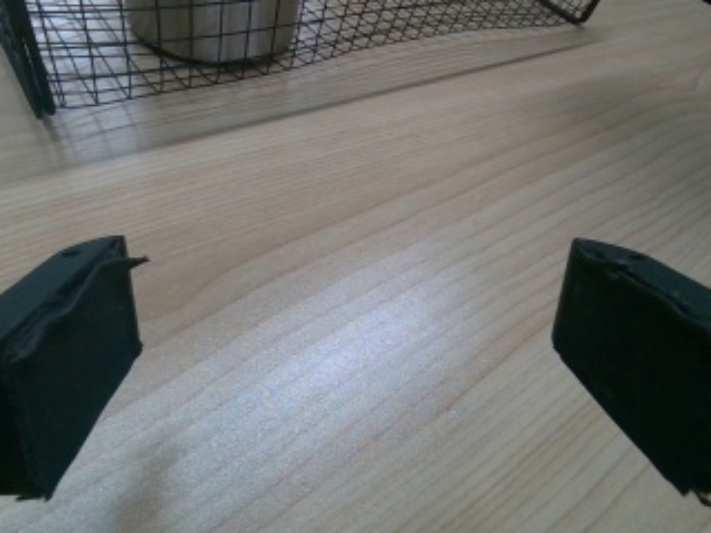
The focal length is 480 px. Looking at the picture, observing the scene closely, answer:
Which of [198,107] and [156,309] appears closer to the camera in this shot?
[156,309]

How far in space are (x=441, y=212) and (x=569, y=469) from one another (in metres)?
0.103

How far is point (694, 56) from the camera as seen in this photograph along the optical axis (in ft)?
1.229

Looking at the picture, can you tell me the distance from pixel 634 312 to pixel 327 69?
211 mm

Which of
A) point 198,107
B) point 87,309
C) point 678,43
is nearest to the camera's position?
point 87,309

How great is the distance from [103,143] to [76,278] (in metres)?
0.132

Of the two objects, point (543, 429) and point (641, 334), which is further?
point (543, 429)

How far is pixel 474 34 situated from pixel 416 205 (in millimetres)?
178

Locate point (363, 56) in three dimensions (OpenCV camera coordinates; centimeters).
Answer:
(0.4, -11.6, 26.8)

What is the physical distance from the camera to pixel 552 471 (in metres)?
0.143

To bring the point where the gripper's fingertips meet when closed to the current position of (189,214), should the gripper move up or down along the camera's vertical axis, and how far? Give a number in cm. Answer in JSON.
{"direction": "up", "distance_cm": 2.1}

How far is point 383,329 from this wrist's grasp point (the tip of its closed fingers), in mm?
52

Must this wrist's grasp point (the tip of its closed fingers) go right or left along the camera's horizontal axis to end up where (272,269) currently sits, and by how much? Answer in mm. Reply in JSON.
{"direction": "left", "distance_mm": 29}

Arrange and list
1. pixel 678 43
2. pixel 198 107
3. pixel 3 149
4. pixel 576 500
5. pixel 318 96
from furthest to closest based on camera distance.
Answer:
pixel 678 43, pixel 318 96, pixel 198 107, pixel 3 149, pixel 576 500

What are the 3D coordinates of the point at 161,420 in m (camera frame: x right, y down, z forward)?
(-0.052, 0.041, 0.125)

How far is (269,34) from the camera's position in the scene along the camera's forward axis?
229 mm

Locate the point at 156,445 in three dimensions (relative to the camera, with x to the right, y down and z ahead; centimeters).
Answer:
(-5.2, 4.7, 12.1)

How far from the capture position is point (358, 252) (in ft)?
0.585

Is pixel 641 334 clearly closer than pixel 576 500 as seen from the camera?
Yes

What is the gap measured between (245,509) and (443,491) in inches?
2.09

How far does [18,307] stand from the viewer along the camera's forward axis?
0.209 ft

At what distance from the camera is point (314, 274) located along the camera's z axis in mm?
167

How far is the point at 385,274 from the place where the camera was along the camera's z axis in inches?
6.88

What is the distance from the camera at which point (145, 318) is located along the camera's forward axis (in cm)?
14.2

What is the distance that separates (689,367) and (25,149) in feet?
0.678

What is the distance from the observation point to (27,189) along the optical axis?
160mm

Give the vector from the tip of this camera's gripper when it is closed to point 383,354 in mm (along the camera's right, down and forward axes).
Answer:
(8, 26, 42)
